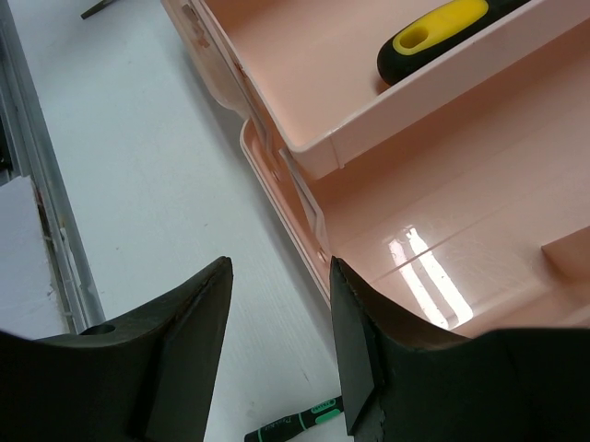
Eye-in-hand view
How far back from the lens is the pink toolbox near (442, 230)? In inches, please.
12.0 in
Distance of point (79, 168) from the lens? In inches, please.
16.6 in
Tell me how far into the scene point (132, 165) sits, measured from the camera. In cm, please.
40.4 cm
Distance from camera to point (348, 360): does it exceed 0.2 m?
No
